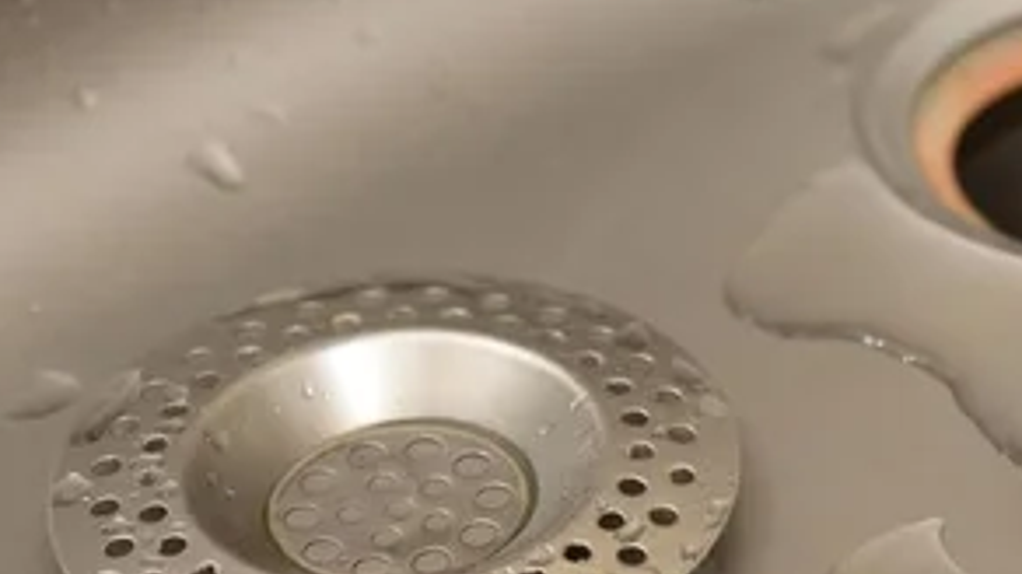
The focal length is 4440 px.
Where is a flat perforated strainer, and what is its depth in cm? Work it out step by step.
Position in the image: (393, 484)
Edges: (50, 526), (736, 449)
Size in the image = √((736 - 50)² + (526 - 449)²) = 690 px
True size ≈ 7.3 cm
Depth = focal length · true size / size in the image = 4440 · 7.3 / 690 = 47.0 cm
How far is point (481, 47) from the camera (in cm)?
54.1
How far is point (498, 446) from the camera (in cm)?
48.1
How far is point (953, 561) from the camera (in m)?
0.471
